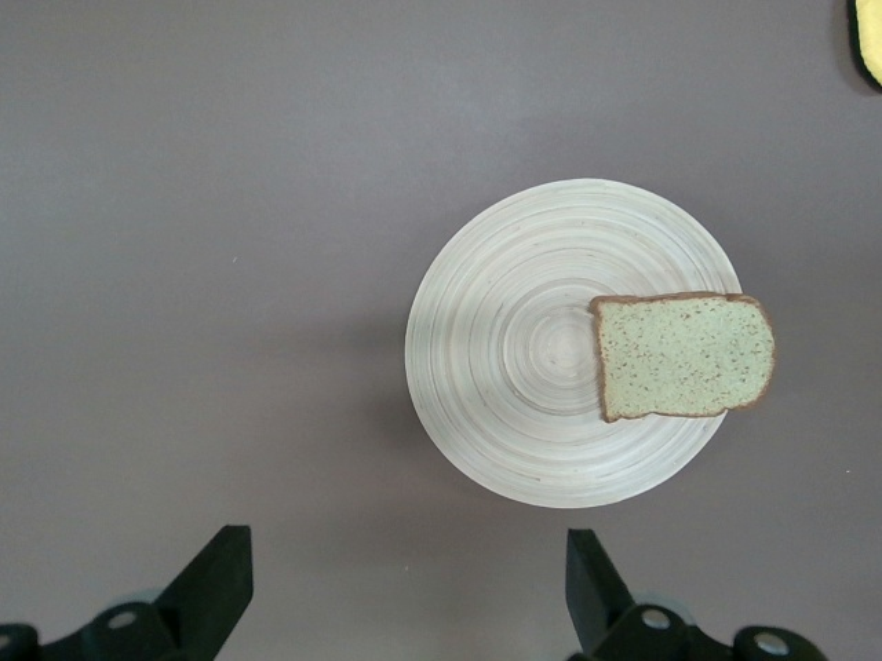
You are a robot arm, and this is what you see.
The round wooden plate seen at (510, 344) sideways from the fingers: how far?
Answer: It comes to 70 millimetres to the right.
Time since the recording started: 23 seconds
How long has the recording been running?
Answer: The recording has been running for 23 seconds.
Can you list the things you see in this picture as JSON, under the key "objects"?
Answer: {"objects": ["slice of bread", "round whitish plate", "black gripper fingers", "yellow and black object at the top right corner", "grey table surface"]}
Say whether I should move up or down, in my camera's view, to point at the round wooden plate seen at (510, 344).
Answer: Shift up, then it points at the round wooden plate seen at (510, 344).
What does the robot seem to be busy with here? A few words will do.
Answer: Placing or picking up bread
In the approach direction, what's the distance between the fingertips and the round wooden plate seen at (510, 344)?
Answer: I'd say 334 millimetres.
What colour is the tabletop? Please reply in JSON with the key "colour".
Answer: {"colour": "grey"}
